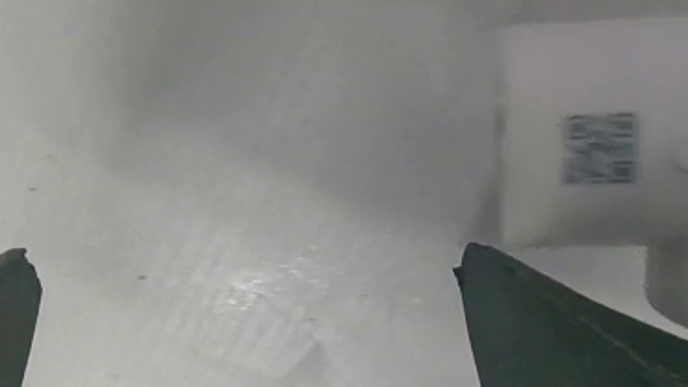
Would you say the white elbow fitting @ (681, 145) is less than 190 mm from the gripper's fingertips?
yes
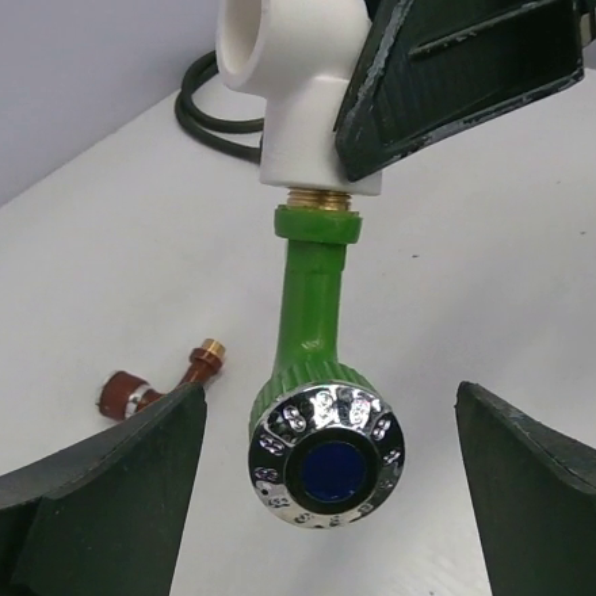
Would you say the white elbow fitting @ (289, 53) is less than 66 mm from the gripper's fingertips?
no
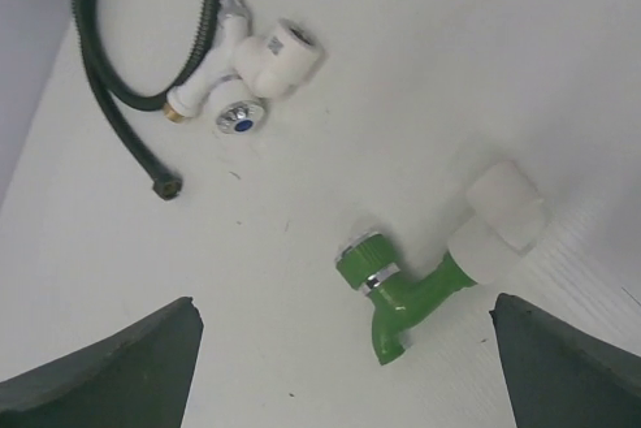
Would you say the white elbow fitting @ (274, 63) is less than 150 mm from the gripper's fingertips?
no
